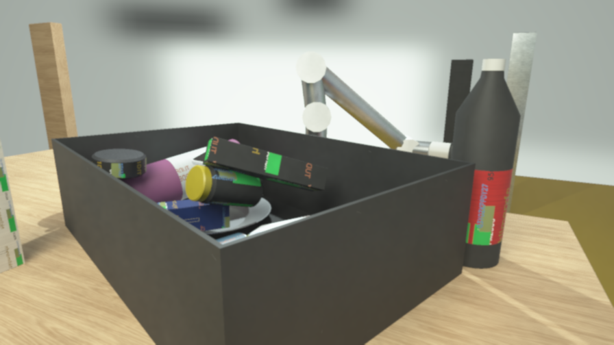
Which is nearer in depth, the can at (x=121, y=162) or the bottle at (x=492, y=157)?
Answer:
The bottle
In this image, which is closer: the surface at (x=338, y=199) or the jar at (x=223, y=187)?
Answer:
The jar at (x=223, y=187)
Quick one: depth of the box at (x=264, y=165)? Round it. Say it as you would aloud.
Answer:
Sixty centimetres
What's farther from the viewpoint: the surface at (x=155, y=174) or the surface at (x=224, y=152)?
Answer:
The surface at (x=155, y=174)
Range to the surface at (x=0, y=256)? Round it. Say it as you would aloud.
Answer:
Fifty-five centimetres
